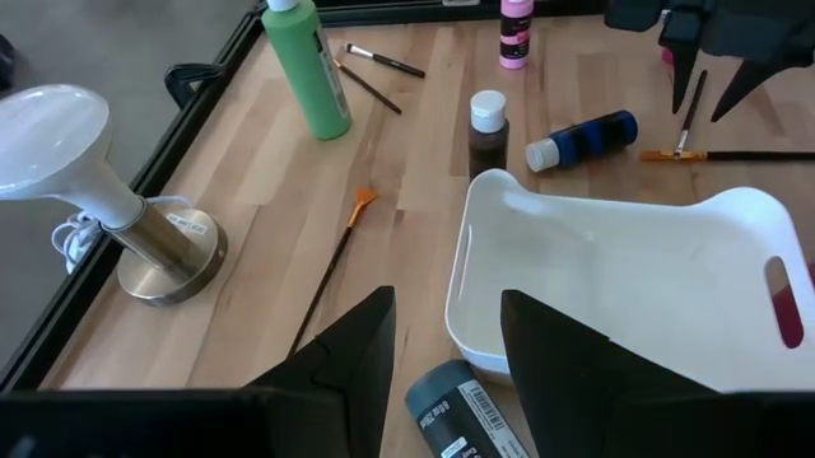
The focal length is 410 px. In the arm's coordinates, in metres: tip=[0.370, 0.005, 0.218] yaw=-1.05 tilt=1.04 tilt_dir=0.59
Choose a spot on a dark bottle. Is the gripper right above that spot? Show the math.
Dark bottle: pixel (447, 410)
Going straight down, the gripper lands at: (463, 445)
Gap right in the image ≈ -0.009 m
Gap up in the image ≈ 0.019 m
Image right, in the arm's axes = (cos(yaw), sin(yaw)) = (cos(-1.05), sin(-1.05)) = (0.498, -0.867)
Image up, in the arm's axes = (-sin(yaw), cos(yaw)) = (0.867, 0.498)
Move = gap right * image right + gap up * image up = -0.009 * (0.498, -0.867) + 0.019 * (0.867, 0.498) = (0.012, 0.017) m
New position = tip + move = (0.370, 0.005) + (0.012, 0.017) = (0.382, 0.022) m
Length of the move = sqrt(0.012^2 + 0.017^2) = 0.021 m
Lined up (within 0.02 m)? 0.021 >= 0.02, so no
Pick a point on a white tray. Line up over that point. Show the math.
White tray: pixel (611, 208)
Going straight down, the gripper lands at: (463, 445)
Gap right in the image ≈ 0.120 m
Gap up in the image ≈ 0.148 m
Image right, in the arm's axes = (cos(yaw), sin(yaw)) = (cos(-1.05), sin(-1.05)) = (0.498, -0.867)
Image up, in the arm's axes = (-sin(yaw), cos(yaw)) = (0.867, 0.498)
Move = gap right * image right + gap up * image up = 0.120 * (0.498, -0.867) + 0.148 * (0.867, 0.498) = (0.188, -0.030) m
New position = tip + move = (0.370, 0.005) + (0.188, -0.030) = (0.558, -0.025) m
Length of the move = sqrt(0.188^2 + (-0.030)^2) = 0.190 m
Lined up already (within 0.02 m)? 0.190 >= 0.02, so no
